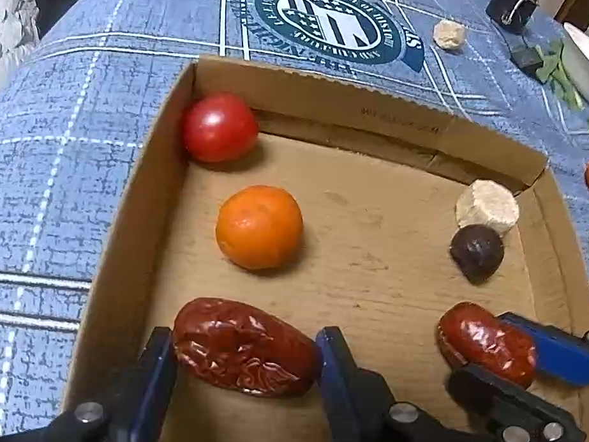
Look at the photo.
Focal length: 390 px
how big is the wrinkled red date lengthwise
Use centimeters. Just the number. Answer: 4.3
I'd like to know the distance between the dark round fruit located at [476, 250] and the wrinkled red date located at [243, 356]. Use centimeters. Just the number. Answer: 11.4
What's the camera's distance to the wrinkled red date? Use centimeters. Just the number. Answer: 10.4
Determine whether the red tomato is narrower than 2 centimetres. Write 1 for yes and 0 for no. Answer: 0
Tell me how far into the scene the red tomato sits, measured from the camera. Use centimeters. Just the number. Answer: 15.2
Distance between the shallow cardboard box located at [369, 110] and the red tomato located at [219, 128] please
Use centimeters. Just the number. Answer: 7.0
